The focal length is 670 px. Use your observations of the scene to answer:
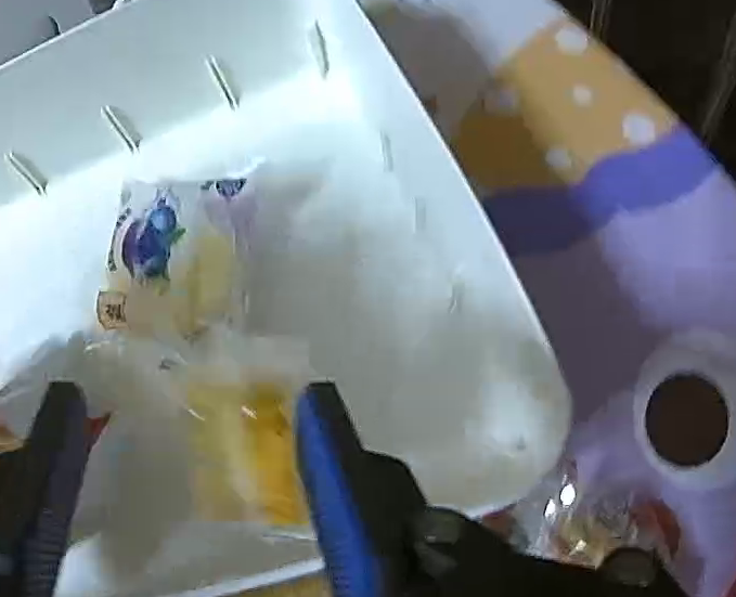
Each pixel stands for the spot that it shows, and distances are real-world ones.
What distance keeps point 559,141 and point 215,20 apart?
17.7 cm

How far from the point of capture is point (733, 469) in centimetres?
24.5

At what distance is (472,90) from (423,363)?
0.144 meters

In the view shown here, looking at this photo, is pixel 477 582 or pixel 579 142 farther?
pixel 579 142

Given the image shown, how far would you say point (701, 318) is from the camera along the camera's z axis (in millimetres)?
270

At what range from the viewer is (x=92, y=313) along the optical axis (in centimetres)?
30.6

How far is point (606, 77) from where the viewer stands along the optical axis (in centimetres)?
32.1

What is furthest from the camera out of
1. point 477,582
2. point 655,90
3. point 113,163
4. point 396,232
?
point 655,90

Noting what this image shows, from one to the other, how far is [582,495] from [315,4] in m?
0.248

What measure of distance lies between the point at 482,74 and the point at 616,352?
6.18 inches

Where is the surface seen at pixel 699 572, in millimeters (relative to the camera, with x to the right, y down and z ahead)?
(142, 111, 232)

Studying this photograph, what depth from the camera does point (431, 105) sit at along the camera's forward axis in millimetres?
328

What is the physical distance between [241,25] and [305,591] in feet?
0.826

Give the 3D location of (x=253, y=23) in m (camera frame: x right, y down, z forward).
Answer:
(-0.052, -0.134, 0.302)

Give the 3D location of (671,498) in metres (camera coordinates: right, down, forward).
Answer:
(0.128, 0.082, 0.245)

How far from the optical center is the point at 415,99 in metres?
0.220

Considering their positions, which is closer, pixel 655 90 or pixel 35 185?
pixel 35 185

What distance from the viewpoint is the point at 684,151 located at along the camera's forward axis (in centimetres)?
30.0

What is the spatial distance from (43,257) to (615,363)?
0.286 metres

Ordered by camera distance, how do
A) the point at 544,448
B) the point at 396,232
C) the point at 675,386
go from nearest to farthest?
the point at 544,448 → the point at 675,386 → the point at 396,232

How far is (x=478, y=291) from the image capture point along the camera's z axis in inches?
9.11

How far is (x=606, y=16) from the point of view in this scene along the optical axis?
463 mm

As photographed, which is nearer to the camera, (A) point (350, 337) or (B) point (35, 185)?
(A) point (350, 337)
